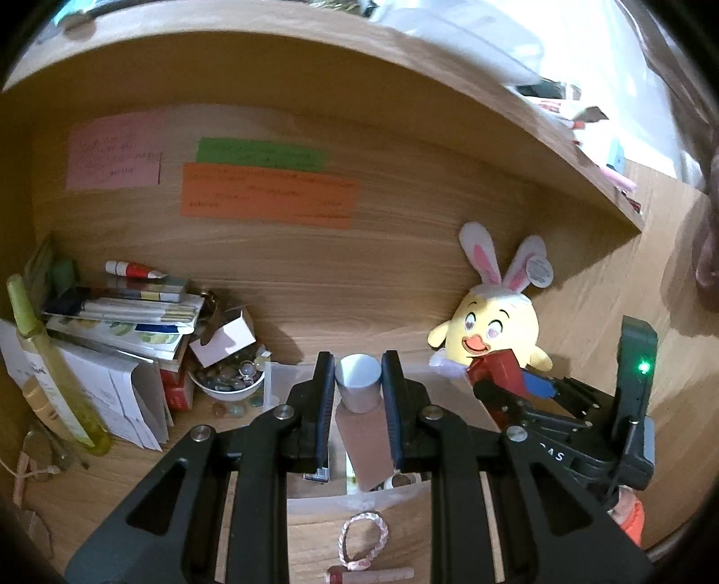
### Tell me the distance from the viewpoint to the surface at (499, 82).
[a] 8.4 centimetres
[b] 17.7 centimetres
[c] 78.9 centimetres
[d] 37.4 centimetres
a

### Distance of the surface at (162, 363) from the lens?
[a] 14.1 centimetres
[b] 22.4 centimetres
b

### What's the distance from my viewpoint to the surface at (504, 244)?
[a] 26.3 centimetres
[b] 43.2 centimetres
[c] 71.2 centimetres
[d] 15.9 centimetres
b

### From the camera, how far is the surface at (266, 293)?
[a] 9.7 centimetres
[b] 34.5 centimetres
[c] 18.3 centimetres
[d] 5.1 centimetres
b

